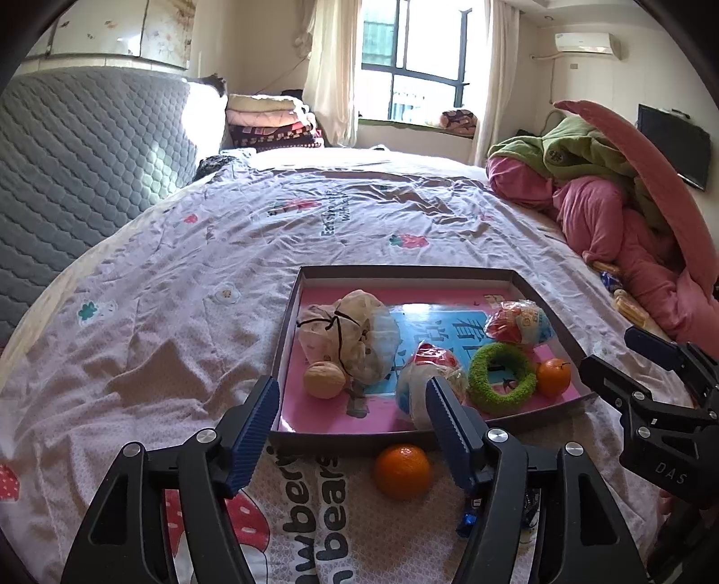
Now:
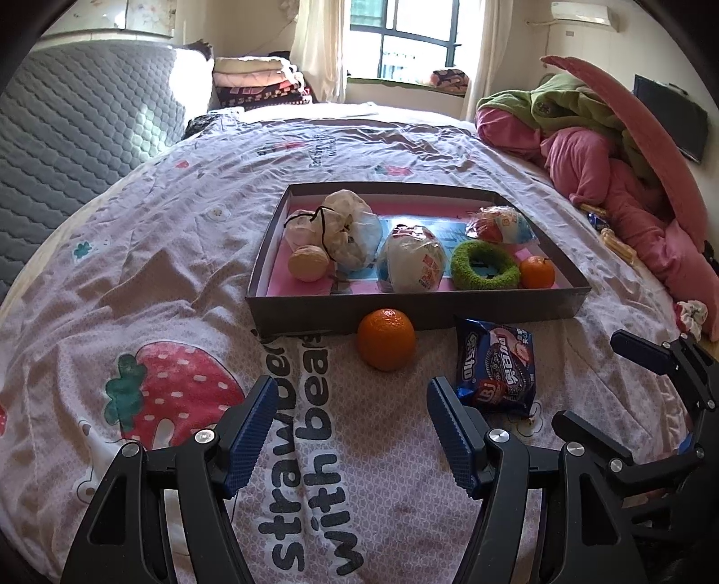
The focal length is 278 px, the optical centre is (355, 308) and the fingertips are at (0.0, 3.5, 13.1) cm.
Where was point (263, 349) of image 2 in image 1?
[282, 475]
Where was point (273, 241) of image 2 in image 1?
[287, 340]
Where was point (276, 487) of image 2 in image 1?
out of view
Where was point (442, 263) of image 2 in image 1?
[462, 391]
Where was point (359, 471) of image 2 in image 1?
[372, 583]
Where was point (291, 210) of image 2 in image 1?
[304, 298]
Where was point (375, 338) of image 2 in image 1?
[393, 477]
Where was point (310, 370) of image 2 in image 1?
[329, 501]
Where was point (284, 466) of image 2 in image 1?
[306, 580]
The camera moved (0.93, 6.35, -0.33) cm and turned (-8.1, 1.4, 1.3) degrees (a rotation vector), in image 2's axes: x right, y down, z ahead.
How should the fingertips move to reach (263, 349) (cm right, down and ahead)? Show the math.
Match in image 1: (282, 475)
Lens distortion: too large to triangulate
Estimated depth ≈ 17.3 cm
Right of the camera ≈ -6.0 cm
Down from the camera ≈ 2.7 cm
From the fingertips = (right, down, depth) - fingertips = (-6.0, 2.7, 17.3) - (0.0, 3.5, 13.1) = (-6.0, -0.8, 4.2) cm
Between the fingers? no
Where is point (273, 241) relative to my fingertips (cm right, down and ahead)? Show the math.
Match in image 1: (287, 340)
Lens distortion: too large to triangulate
Estimated depth ≈ 25.5 cm
Right of the camera ≈ -7.9 cm
Down from the camera ≈ -6.5 cm
From the fingertips = (right, down, depth) - fingertips = (-7.9, -6.5, 25.5) - (0.0, 3.5, 13.1) = (-7.9, -10.0, 12.4) cm
Between the fingers? no
